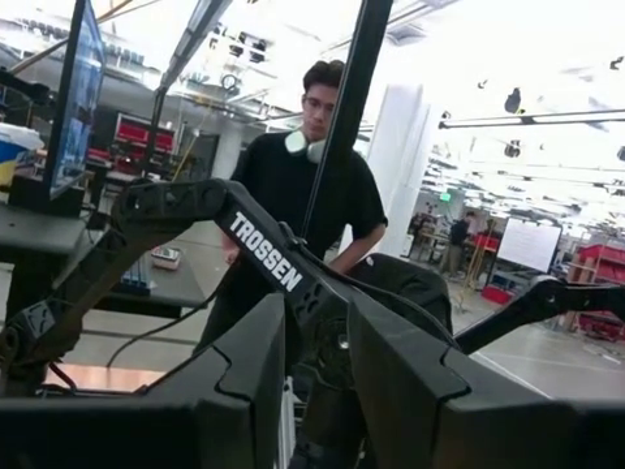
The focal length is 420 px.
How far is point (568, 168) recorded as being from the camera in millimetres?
4747

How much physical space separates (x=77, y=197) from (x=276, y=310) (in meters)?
1.228

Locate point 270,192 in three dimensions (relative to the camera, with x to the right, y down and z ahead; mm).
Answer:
(-130, -128, 1272)

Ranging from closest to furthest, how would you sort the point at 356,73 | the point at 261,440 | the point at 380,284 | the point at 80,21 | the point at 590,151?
the point at 261,440 < the point at 356,73 < the point at 80,21 < the point at 380,284 < the point at 590,151

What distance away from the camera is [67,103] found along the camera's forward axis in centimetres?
81.4

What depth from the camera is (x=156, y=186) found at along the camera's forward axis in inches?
16.33

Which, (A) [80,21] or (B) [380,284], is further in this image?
(B) [380,284]

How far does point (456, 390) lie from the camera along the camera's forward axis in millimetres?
62

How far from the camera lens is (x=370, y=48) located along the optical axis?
60.0 cm

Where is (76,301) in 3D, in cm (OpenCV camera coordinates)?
(-28.4, 8.0, 48.2)

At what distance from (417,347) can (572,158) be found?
5.439 meters

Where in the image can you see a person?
[310,168]

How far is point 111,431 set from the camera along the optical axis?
3.4cm

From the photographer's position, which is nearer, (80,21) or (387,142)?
(80,21)

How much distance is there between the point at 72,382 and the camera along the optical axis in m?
0.599

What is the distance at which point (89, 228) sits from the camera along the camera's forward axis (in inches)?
43.84

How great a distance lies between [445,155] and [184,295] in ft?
14.940

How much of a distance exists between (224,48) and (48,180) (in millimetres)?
4124
